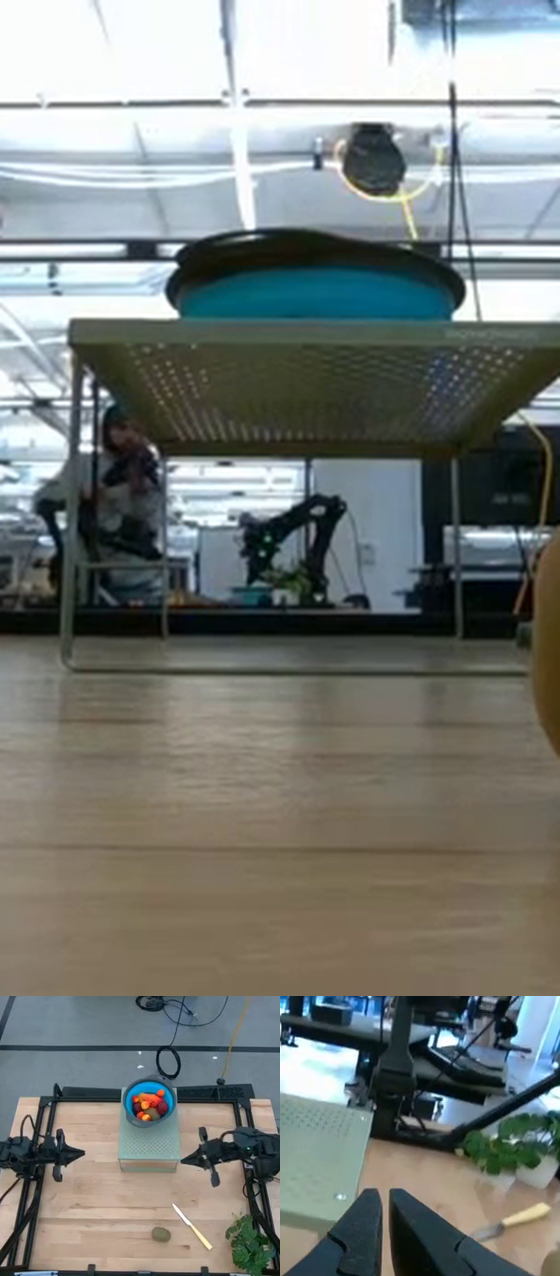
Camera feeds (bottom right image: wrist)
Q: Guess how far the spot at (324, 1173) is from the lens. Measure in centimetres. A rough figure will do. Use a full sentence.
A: The spot at (324, 1173) lies at roughly 28cm from the camera.
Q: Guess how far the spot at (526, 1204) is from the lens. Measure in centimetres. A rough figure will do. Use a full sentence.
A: The spot at (526, 1204) lies at roughly 66cm from the camera.
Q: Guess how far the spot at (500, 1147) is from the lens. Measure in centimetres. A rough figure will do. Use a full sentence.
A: The spot at (500, 1147) lies at roughly 71cm from the camera.
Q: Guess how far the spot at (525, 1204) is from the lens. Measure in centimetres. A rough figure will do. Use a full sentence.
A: The spot at (525, 1204) lies at roughly 66cm from the camera.
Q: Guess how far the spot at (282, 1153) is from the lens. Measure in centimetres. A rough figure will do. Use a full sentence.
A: The spot at (282, 1153) lies at roughly 29cm from the camera.
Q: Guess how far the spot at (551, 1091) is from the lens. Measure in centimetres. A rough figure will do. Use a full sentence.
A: The spot at (551, 1091) lies at roughly 79cm from the camera.
